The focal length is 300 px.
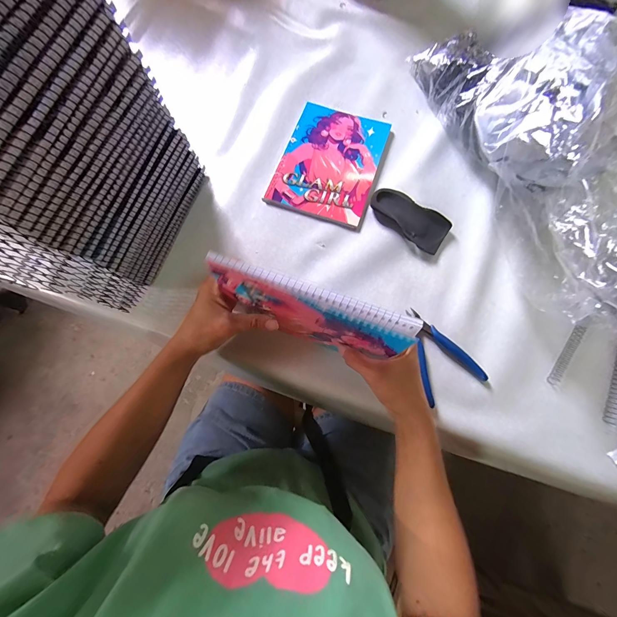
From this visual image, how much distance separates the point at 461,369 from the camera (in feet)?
1.268

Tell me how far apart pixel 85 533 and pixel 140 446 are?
10.3 centimetres

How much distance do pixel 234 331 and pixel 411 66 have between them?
54.6 centimetres

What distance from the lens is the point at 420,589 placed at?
27.9 cm

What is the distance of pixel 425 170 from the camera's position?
0.466 m

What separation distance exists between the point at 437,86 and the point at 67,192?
52.9 cm

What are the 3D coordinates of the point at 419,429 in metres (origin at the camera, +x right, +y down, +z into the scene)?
(0.111, 0.121, 0.300)

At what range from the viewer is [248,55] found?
1.772 feet

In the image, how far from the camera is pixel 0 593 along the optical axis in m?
0.171

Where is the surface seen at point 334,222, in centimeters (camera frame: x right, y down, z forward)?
(3.9, -12.7, 44.3)

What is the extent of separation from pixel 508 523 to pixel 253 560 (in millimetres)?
1359

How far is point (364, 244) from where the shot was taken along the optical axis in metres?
0.432

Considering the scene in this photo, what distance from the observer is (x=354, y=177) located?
0.459 meters

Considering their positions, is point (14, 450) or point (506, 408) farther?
point (14, 450)

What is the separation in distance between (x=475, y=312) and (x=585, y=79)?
0.915 feet

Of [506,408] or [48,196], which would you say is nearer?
[48,196]

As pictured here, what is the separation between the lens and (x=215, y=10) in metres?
0.565

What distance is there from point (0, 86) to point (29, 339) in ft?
4.257

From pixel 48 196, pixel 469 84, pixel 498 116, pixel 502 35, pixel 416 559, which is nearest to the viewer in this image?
pixel 48 196

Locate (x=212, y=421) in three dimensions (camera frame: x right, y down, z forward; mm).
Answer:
(-161, 189, 500)

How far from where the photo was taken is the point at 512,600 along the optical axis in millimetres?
775

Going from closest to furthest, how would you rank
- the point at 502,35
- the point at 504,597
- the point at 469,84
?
the point at 469,84, the point at 502,35, the point at 504,597

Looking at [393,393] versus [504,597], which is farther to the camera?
[504,597]
